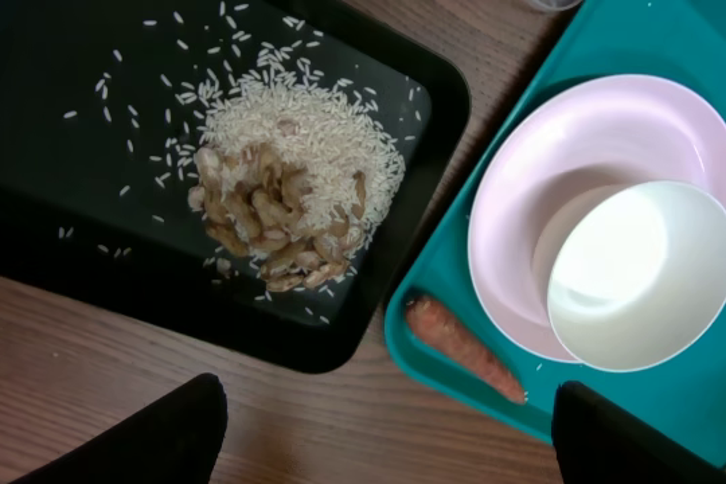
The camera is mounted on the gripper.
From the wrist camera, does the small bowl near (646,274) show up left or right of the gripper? Confirmed: right.
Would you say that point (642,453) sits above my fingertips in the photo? No.
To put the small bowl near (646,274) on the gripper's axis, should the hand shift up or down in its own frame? It's down.
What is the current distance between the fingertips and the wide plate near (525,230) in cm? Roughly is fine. 21 cm away.
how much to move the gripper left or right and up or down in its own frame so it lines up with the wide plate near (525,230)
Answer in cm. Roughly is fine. The gripper should go 9 cm to the right and 4 cm down.
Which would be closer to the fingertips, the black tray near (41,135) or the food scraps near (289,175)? It's the food scraps.
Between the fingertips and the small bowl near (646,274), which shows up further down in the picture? The fingertips are further down in the picture.
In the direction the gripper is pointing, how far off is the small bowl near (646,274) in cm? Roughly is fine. 19 cm from the fingertips.
